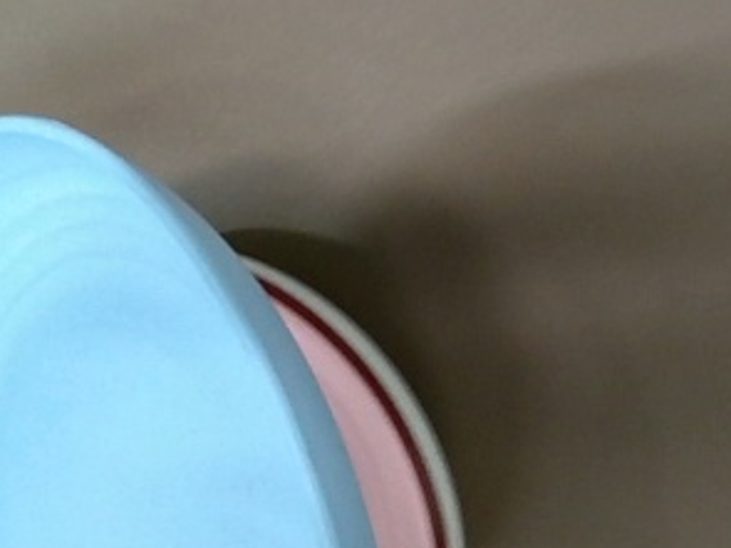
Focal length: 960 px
Find the depth of the pink plate at 387,455. [millimetres] Digits only.

288

i need the depth for the light blue plate at 70,484
[millimetres] Digits only.

215

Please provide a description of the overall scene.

A light blue, plate-like object occupies the lower left and partly covers a pink, plate-like object with a dark red band and a pale rim. Both are seen against a plain brownish surface. Soft, dark shadows fall across the surface to the right of the objects.

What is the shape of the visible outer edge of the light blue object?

The visible outer edge of the light blue object is curved.

How far into the scene is the spot at 628,107, counting from the camera in millimetres? Digits only.

259

How much farther into the scene does the spot at 102,80 lie than the spot at 360,85 in millimetres? Digits only.

50

